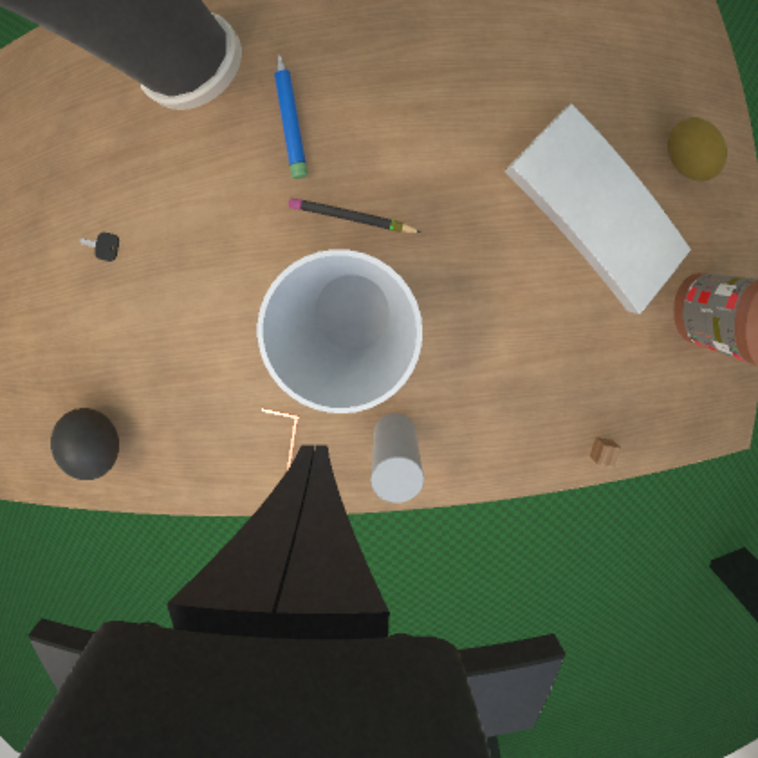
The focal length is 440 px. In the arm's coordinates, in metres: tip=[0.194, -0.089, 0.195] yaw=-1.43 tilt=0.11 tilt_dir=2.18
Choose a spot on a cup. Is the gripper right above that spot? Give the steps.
Cup: pixel (340, 331)
Spot straight below the gripper: (346, 367)
Error right in the picture ~ -0.009 m
Error up in the picture ~ 0.018 m
Picture right, in the arm's axes = (cos(yaw), sin(yaw)) = (cos(-1.43), sin(-1.43)) = (0.140, -0.990)
Picture up, in the arm's axes = (-sin(yaw), cos(yaw)) = (0.990, 0.140)
Move = error right * picture right + error up * picture up = -0.009 * (0.140, -0.990) + 0.018 * (0.990, 0.140) = (0.017, 0.011) m
New position = tip + move = (0.194, -0.089) + (0.017, 0.011) = (0.211, -0.078) m
Distance to move = sqrt(0.017**2 + 0.011**2) = 0.02025 m
Lined up (within 0.02 m)? 0.02025 >= 0.02, so no
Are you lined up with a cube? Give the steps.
Cube: pixel (605, 452)
Spot straight below the gripper: (346, 367)
Error right in the picture ~ 0.219 m
Error up in the picture ~ -0.080 m
Picture right, in the arm's axes = (cos(yaw), sin(yaw)) = (cos(-1.43), sin(-1.43)) = (0.140, -0.990)
Picture up, in the arm's axes = (-sin(yaw), cos(yaw)) = (0.990, 0.140)
Move = error right * picture right + error up * picture up = 0.219 * (0.140, -0.990) + (-0.080) * (0.990, 0.140) = (-0.049, -0.228) m
New position = tip + move = (0.194, -0.089) + (-0.049, -0.228) = (0.145, -0.317) m
Distance to move = sqrt((-0.049)**2 + (-0.228)**2) = 0.233 m
Lined up (within 0.02 m)? 0.233 >= 0.02, so no
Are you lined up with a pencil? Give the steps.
Pencil: pixel (351, 215)
Spot straight below the gripper: (346, 367)
Error right in the picture ~ 0.001 m
Error up in the picture ~ 0.106 m
Picture right, in the arm's axes = (cos(yaw), sin(yaw)) = (cos(-1.43), sin(-1.43)) = (0.140, -0.990)
Picture up, in the arm's axes = (-sin(yaw), cos(yaw)) = (0.990, 0.140)
Move = error right * picture right + error up * picture up = 0.001 * (0.140, -0.990) + 0.106 * (0.990, 0.140) = (0.105, 0.014) m
New position = tip + move = (0.194, -0.089) + (0.105, 0.014) = (0.299, -0.075) m
Distance to move = sqrt(0.105**2 + 0.014**2) = 0.106 m
Lined up (within 0.02 m)? 0.106 >= 0.02, so no
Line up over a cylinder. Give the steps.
Cylinder: pixel (396, 459)
Spot straight below the gripper: (346, 367)
Error right in the picture ~ 0.033 m
Error up in the picture ~ -0.050 m
Picture right, in the arm's axes = (cos(yaw), sin(yaw)) = (cos(-1.43), sin(-1.43)) = (0.140, -0.990)
Picture up, in the arm's axes = (-sin(yaw), cos(yaw)) = (0.990, 0.140)
Move = error right * picture right + error up * picture up = 0.033 * (0.140, -0.990) + (-0.050) * (0.990, 0.140) = (-0.045, -0.040) m
New position = tip + move = (0.194, -0.089) + (-0.045, -0.040) = (0.149, -0.129) m
Distance to move = sqrt((-0.045)**2 + (-0.040)**2) = 0.060 m
Lined up to begin with (within 0.02 m)? 0.060 >= 0.02, so no
